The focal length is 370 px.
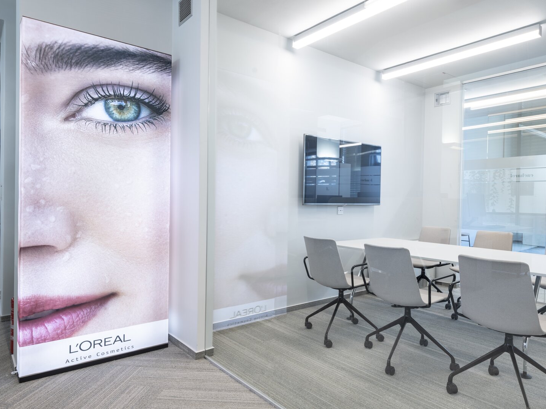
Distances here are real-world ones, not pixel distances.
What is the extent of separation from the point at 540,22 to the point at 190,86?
8.29 ft

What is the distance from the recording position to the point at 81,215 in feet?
9.84

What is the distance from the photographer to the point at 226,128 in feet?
11.0

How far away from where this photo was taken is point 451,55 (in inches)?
83.7

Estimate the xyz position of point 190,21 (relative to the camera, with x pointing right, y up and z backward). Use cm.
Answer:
(-70, 157, -325)

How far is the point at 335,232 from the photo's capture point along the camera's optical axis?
318 centimetres

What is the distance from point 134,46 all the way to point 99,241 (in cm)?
163

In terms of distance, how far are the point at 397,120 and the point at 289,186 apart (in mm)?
1206

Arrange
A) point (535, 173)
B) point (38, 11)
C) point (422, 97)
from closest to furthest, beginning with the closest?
point (535, 173) → point (422, 97) → point (38, 11)

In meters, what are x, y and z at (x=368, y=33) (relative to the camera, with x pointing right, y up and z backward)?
(0.70, 1.24, -2.64)

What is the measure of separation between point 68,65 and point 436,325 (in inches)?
137

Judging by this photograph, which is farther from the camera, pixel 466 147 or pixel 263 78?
pixel 263 78

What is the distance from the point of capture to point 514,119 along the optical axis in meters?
1.87

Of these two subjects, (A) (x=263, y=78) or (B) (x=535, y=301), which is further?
(A) (x=263, y=78)

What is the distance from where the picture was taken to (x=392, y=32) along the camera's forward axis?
7.99 ft

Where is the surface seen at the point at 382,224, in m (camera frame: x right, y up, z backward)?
(0.79, -0.14, -2.62)

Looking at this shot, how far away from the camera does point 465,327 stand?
2736mm

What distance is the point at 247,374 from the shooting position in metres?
2.83

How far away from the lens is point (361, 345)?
10.1ft

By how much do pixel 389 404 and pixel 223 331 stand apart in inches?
63.9

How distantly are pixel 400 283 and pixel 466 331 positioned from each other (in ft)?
2.03

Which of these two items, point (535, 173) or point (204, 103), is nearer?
point (535, 173)

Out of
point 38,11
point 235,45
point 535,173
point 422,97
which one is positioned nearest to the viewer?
point 535,173
